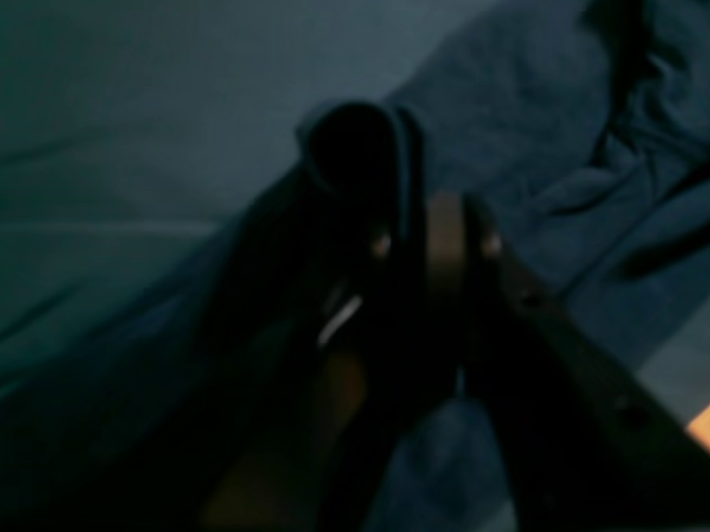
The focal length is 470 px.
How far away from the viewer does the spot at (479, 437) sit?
Around 169 millimetres.
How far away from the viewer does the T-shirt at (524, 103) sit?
Around 178 millimetres.
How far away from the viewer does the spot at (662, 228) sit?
Around 172 millimetres.
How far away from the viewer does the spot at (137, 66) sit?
Around 174 millimetres.
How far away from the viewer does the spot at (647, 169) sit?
Around 166 millimetres.
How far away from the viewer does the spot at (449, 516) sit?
Around 168 millimetres.
